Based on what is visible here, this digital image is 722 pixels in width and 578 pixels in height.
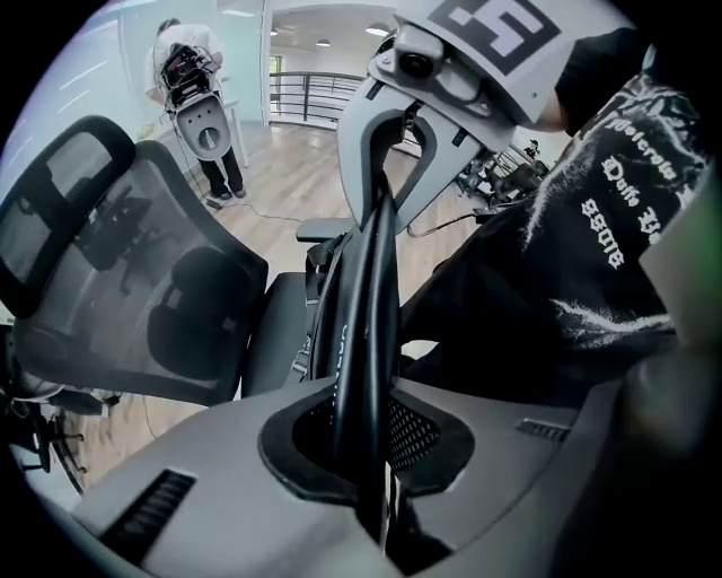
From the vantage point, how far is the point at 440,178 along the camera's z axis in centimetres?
10.0

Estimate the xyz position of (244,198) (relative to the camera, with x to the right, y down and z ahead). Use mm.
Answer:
(-1118, -886, 1332)

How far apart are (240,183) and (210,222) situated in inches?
57.52

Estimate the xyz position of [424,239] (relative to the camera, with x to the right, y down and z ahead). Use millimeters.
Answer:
(582, -456, 1457)

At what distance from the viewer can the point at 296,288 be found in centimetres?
57.8

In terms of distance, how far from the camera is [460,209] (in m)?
1.817

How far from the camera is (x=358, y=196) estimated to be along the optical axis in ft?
0.396

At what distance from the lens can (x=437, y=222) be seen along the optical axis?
1.593 m

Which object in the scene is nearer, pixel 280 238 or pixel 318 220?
pixel 318 220

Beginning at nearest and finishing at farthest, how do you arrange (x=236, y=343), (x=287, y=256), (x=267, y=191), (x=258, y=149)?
1. (x=236, y=343)
2. (x=287, y=256)
3. (x=267, y=191)
4. (x=258, y=149)

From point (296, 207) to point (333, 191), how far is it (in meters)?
0.430

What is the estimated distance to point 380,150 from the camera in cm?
11.5

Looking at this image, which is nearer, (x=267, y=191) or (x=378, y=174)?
(x=378, y=174)

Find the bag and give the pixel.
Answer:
(319, 322)

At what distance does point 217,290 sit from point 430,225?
1.720 m

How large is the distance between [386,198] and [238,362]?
589 mm

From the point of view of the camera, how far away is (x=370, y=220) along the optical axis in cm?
12.1

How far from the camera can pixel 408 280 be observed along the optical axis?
1.247 meters
